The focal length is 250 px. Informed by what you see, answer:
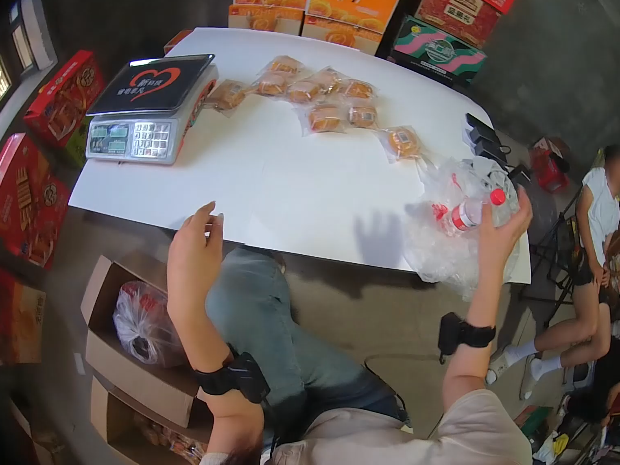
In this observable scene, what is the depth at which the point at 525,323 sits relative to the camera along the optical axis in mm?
1003

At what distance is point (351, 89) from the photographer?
63.6 cm

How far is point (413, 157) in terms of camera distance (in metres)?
0.624

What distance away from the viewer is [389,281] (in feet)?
3.173

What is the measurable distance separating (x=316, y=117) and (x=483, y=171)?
19.91 inches

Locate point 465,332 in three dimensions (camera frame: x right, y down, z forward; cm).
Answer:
(24.2, 16.0, 31.6)

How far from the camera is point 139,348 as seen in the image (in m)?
0.576

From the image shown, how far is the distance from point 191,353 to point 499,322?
138.3cm

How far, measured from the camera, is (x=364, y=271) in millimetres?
967

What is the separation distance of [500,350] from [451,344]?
3.350 ft

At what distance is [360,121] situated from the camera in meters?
0.610

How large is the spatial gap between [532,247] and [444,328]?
127.1 centimetres

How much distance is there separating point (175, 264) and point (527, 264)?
92.2 cm

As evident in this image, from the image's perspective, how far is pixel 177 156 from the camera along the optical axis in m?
0.520

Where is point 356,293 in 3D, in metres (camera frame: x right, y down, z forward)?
(0.175, 0.232, 0.922)

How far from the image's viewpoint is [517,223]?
0.889 ft

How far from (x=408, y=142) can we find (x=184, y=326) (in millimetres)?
617

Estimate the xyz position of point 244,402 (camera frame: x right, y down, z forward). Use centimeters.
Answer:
(-8.9, 22.1, 26.3)
